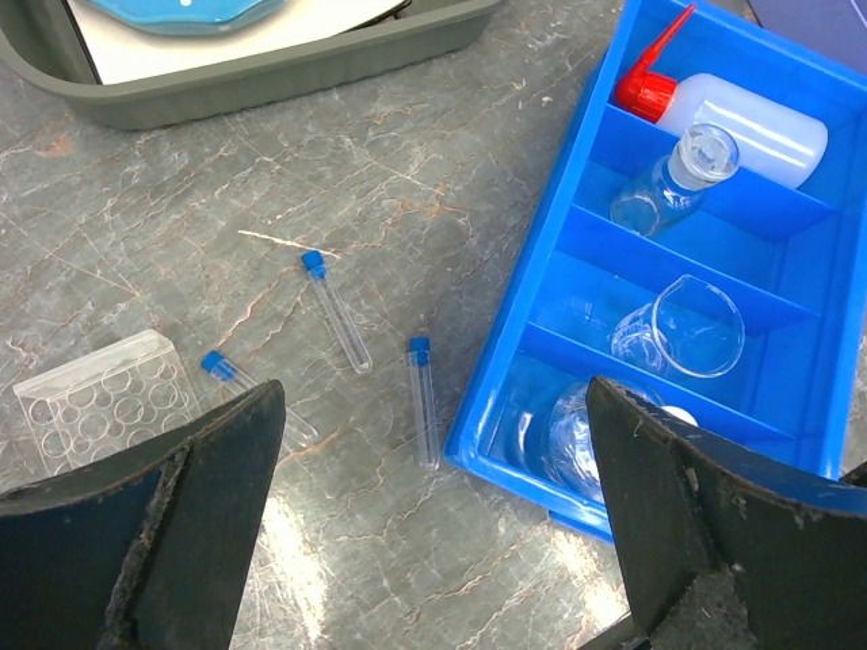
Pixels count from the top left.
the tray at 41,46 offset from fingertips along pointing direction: 28.0 cm
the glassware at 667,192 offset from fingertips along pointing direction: 20.0 cm
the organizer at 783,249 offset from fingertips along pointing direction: 21.6 cm
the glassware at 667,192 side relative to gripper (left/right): right
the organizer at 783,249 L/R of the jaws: right
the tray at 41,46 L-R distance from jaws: left: 25.9 cm
